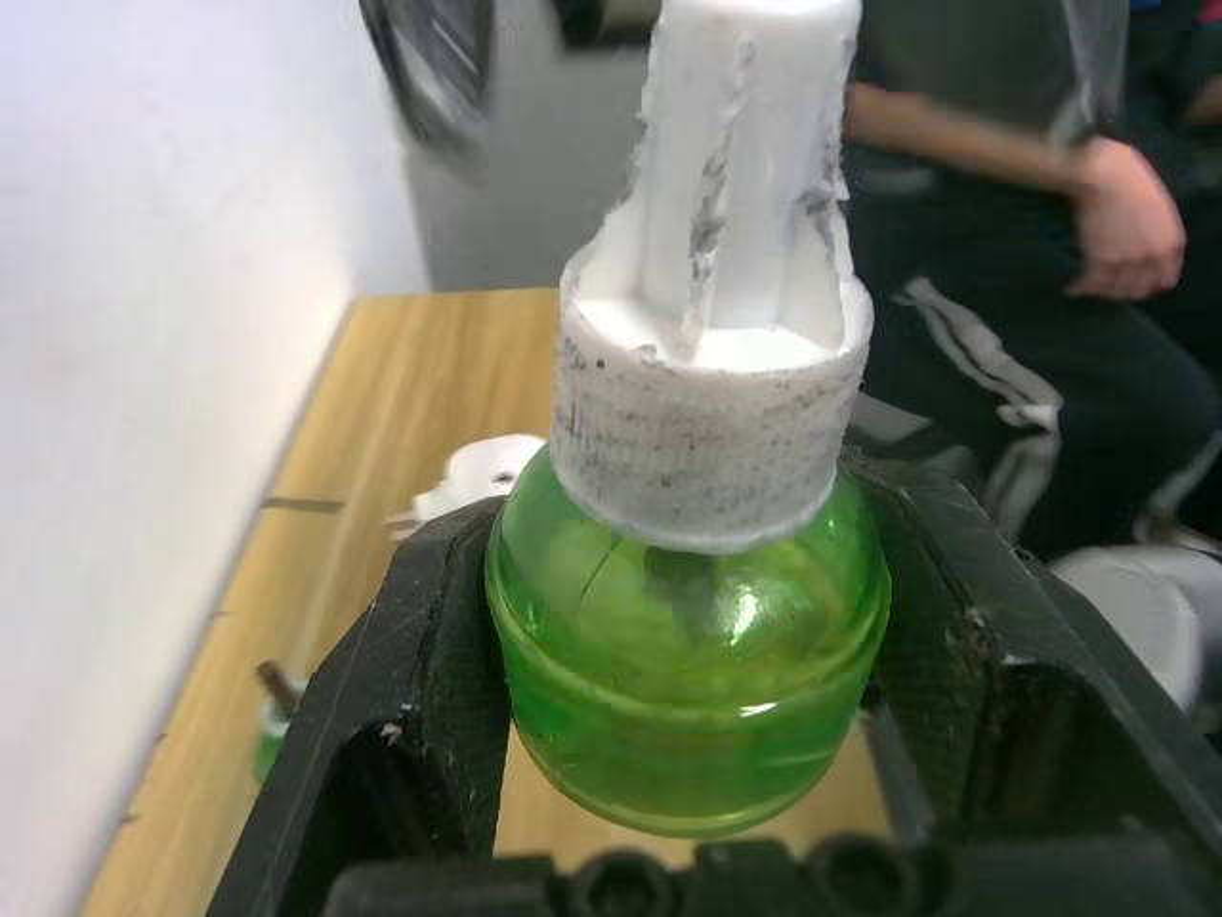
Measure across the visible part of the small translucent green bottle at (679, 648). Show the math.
Real size ≈ 3.6 cm
Edges: (498, 633), (871, 664)
Size in pixels = sqrt((871 - 498)^2 + (664 - 633)^2) = 374 px
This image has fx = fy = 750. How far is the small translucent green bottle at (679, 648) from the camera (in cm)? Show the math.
Distance = focal length * real size / size in pixels = 750 * 3.6 / 374 = 7.2 cm
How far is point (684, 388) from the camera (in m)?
0.058
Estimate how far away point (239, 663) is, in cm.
31.4
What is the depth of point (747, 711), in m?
0.068
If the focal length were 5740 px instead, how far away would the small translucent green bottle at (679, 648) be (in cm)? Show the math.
Distance = focal length * real size / size in pixels = 5740 * 3.6 / 374 = 55.3 cm
